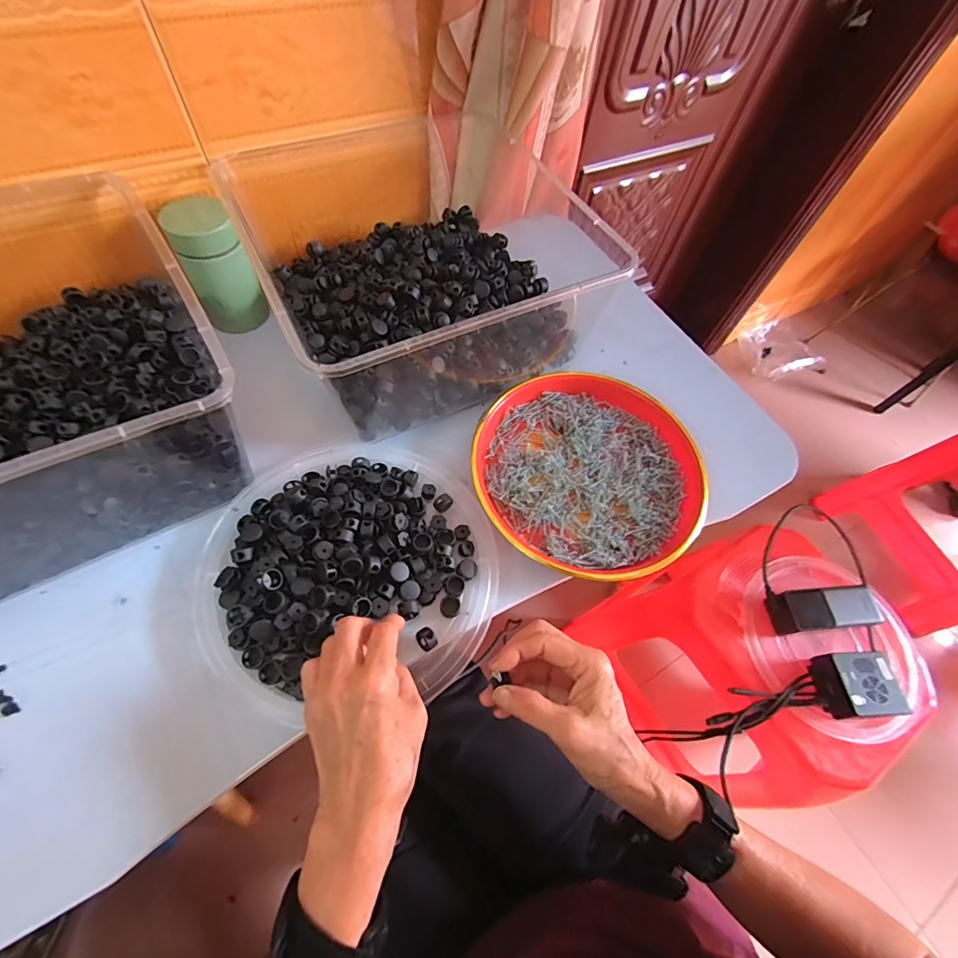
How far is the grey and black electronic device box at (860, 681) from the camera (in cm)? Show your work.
Endpoints: (810, 659), (911, 712)
Physical size ~ 14.7 cm
Size in the image = sqrt((911 - 810)**2 + (712 - 659)**2) = 114 px
Focal length ~ 450 px
Depth = focal length * physical size / size in the image = 450 * 14.7 / 114 = 58.0 cm
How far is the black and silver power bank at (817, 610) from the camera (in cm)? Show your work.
Endpoints: (767, 615), (877, 604)
Physical size ~ 15.4 cm
Size in the image = sqrt((877 - 767)**2 + (615 - 604)**2) = 111 px
Depth = focal length * physical size / size in the image = 450 * 15.4 / 111 = 62.4 cm
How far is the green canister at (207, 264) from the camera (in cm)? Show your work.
Endpoints: (181, 197), (252, 330)
Physical size ~ 15.6 cm
Size in the image = sqrt((252 - 181)**2 + (330 - 197)**2) = 151 px
Depth = focal length * physical size / size in the image = 450 * 15.6 / 151 = 46.5 cm
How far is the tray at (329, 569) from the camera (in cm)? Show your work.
Endpoints: (196, 581), (498, 581)
Physical size ~ 25.0 cm
Size in the image = 498 - 196 = 302 px
Depth = focal length * physical size / size in the image = 450 * 25.0 / 302 = 37.3 cm
